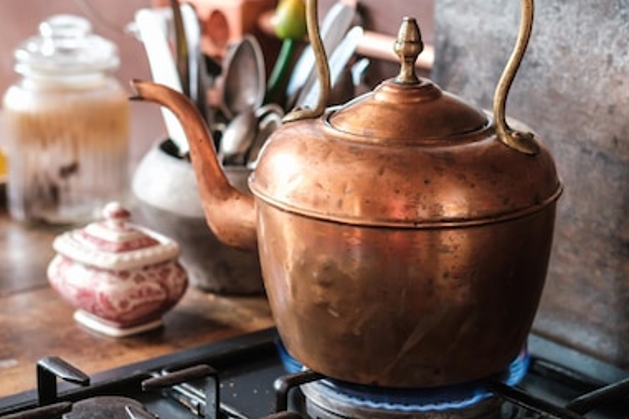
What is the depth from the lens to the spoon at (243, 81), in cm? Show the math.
Opposite edges: (243, 36), (243, 112)
Physical size across the view ≈ 7.4 cm
Size in pixels = 112 - 36 = 76 px
Focal length ≈ 1380 px
Depth = focal length · physical size / size in pixels = 1380 · 7.4 / 76 = 134.4 cm
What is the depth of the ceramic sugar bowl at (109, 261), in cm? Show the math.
Opposite edges: (84, 225), (158, 327)
Physical size across the view ≈ 10.8 cm
Size in pixels = √((158 - 84)² + (327 - 225)²) = 126 px
Depth = focal length · physical size / size in pixels = 1380 · 10.8 / 126 = 118.3 cm
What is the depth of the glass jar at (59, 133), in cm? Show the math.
Opposite edges: (63, 14), (75, 225)
Physical size across the view ≈ 22.8 cm
Size in pixels = √((75 - 63)² + (225 - 14)²) = 211 px
Depth = focal length · physical size / size in pixels = 1380 · 22.8 / 211 = 149.1 cm
